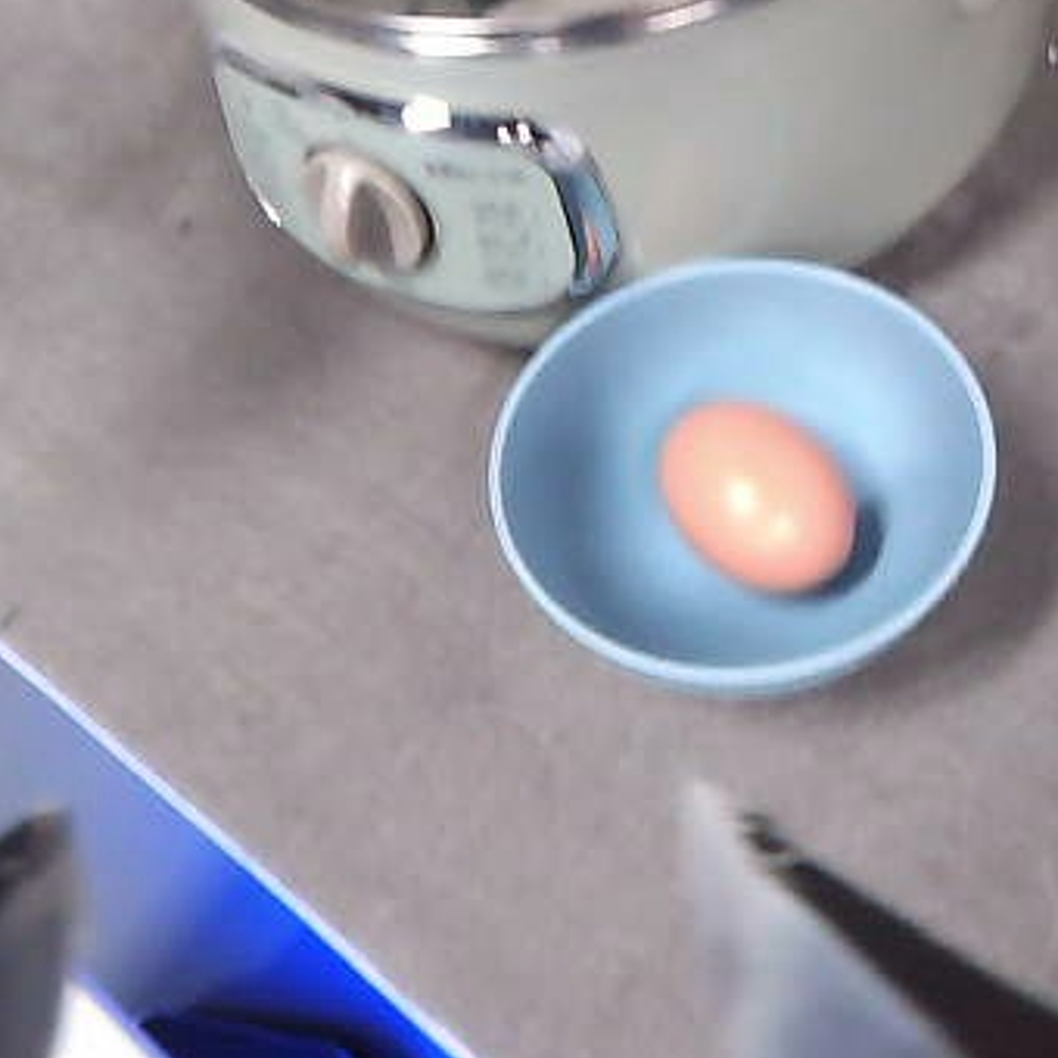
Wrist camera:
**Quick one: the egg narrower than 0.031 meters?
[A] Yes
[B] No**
B

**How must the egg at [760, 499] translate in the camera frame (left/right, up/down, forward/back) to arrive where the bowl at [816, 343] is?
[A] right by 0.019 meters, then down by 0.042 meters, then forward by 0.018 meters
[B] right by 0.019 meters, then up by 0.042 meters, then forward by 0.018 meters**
B

